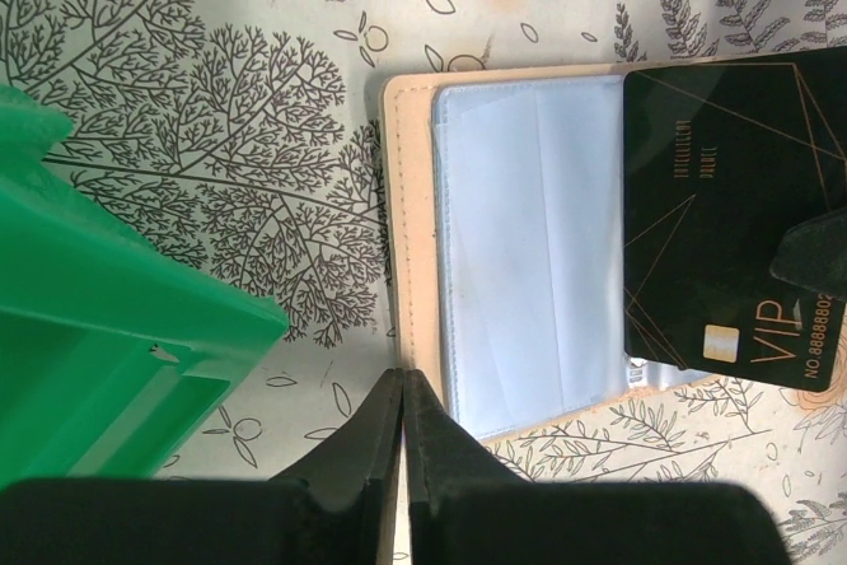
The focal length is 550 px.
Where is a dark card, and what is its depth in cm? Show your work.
Position in the image: (752, 130)
Edges: (705, 370), (761, 57)
Apparent size = sqrt((761 - 705)**2 + (370 - 57)**2) = 318 px
Real size ~ 8.3 cm
Distance = focal length * real size / apparent size = 550 * 8.3 / 318 = 14.4 cm
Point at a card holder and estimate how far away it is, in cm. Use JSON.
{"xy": [530, 132], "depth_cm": 14.3}
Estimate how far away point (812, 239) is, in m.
0.126
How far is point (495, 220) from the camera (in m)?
0.146
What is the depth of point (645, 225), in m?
0.157
